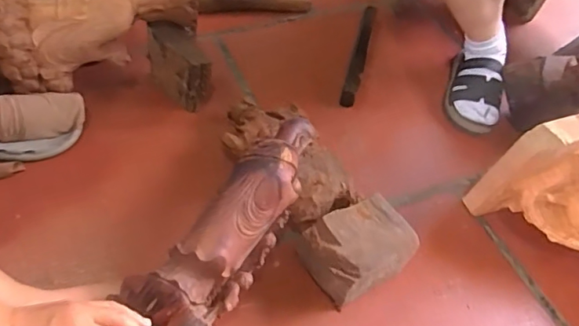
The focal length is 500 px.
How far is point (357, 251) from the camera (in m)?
0.682
